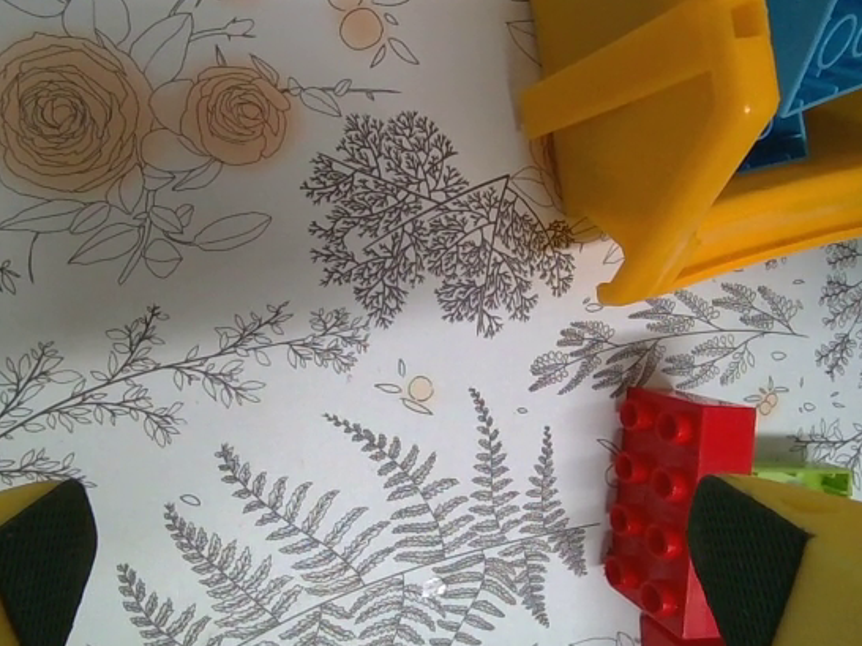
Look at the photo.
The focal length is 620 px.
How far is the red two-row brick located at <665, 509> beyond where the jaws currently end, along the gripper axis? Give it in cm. 5.9cm
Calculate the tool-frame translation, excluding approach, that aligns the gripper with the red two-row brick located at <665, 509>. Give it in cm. right 8.0cm and down 6.2cm
